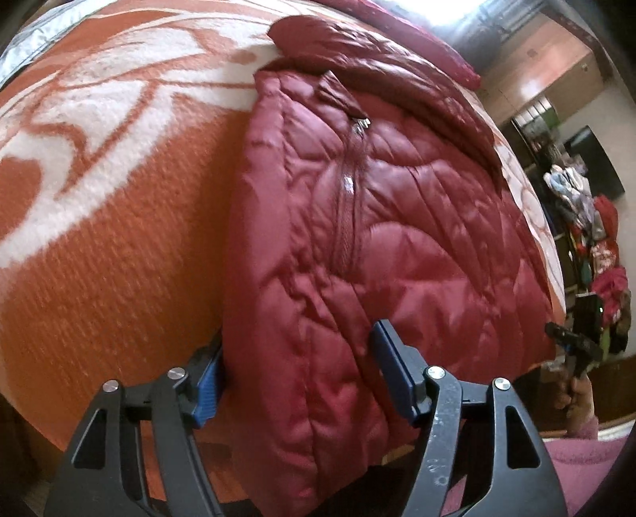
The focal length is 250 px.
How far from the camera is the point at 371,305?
0.390ft

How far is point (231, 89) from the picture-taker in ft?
0.631

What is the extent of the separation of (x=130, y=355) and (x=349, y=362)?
0.108 metres

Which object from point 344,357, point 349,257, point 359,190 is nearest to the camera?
point 344,357

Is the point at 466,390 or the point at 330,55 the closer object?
the point at 466,390

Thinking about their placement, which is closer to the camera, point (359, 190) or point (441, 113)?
point (359, 190)

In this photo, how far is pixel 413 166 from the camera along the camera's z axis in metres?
0.184

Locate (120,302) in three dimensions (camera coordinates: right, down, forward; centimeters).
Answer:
(-9.5, 2.1, 9.8)

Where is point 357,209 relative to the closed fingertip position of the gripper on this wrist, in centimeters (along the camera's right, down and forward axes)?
(3.0, -6.5, 0.8)

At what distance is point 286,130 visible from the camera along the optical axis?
0.426ft

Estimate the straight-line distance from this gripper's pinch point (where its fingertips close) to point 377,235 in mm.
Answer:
65

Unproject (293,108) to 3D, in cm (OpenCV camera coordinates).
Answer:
(-0.9, -10.3, 14.3)

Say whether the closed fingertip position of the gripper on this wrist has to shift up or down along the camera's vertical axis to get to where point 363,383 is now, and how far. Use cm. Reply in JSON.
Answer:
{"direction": "down", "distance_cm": 2.3}

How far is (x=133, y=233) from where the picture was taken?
0.364 feet

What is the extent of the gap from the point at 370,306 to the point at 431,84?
302mm

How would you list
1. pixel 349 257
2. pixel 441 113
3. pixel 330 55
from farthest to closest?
pixel 441 113, pixel 330 55, pixel 349 257

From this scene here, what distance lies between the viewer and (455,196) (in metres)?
0.199

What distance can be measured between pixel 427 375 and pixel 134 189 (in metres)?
0.177

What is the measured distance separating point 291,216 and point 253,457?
0.347ft

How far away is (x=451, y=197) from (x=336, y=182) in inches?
5.10

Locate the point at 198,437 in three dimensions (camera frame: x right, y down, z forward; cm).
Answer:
(-5.8, 9.5, 9.7)

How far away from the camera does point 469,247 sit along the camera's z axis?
17.9cm

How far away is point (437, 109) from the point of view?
230mm

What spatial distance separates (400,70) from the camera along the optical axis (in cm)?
20.8

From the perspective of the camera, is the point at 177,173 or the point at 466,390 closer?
the point at 466,390

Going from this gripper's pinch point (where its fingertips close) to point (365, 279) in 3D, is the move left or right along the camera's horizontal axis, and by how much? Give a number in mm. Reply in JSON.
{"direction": "right", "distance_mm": 30}

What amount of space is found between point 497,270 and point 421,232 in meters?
0.130
